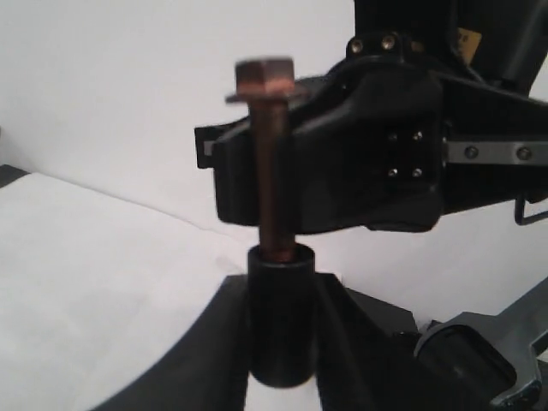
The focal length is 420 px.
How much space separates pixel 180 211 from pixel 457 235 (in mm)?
482

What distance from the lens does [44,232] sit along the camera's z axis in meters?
0.623

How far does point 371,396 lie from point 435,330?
0.433 meters

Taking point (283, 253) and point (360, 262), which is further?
point (360, 262)

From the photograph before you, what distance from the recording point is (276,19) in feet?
2.002

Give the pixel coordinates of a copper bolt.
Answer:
(266,154)

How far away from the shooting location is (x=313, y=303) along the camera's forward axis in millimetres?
103

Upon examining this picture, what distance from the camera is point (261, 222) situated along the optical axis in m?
0.100

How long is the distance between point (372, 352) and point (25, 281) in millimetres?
559

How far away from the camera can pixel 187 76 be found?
2.190 ft

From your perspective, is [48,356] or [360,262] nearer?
[48,356]

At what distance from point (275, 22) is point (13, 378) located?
531 mm

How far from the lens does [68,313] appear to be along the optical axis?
0.501m

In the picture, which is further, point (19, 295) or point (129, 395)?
point (19, 295)

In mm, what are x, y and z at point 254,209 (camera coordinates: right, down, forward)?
(-5, 5, 103)

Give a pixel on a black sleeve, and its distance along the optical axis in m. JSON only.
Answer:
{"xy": [281, 317], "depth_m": 0.100}

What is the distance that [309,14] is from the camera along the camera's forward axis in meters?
0.600

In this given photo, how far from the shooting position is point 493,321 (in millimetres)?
433

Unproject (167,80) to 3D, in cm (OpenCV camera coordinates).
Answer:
(-17.1, -16.9, 67.6)
